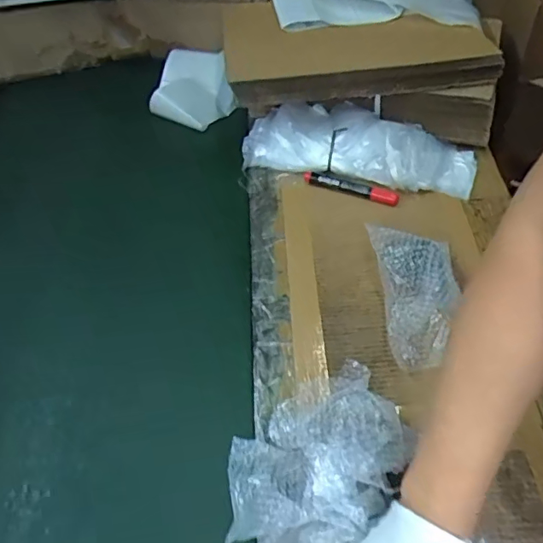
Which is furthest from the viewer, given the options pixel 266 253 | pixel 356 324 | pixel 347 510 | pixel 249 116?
pixel 249 116

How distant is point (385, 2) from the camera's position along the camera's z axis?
2.513ft

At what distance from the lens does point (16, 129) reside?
840 millimetres

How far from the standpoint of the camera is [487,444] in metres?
0.330

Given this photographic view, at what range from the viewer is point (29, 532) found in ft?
1.536

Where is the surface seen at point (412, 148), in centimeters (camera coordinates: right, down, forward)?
(19.3, -16.9, 70.6)

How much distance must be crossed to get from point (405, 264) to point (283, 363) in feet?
0.582

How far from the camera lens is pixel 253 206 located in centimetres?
71.2

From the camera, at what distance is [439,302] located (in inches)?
20.53

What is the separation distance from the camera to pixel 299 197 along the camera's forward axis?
70.8 cm

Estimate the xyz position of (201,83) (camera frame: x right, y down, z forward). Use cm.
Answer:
(-11.8, -31.9, 87.4)

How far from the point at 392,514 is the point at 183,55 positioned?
769 mm

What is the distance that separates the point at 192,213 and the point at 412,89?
0.368 meters

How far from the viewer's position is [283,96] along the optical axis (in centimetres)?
70.3

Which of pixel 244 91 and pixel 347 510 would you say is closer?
pixel 347 510

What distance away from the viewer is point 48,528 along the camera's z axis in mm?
466

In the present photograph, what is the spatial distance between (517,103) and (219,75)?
51.1 cm

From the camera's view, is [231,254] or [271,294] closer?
[271,294]

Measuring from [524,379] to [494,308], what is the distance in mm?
49

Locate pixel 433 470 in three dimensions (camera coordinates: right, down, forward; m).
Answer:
(0.107, 0.131, 0.340)

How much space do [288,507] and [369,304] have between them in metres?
0.266

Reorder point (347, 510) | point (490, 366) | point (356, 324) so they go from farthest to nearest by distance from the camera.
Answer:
point (356, 324) → point (347, 510) → point (490, 366)

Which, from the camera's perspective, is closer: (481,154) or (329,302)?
(329,302)
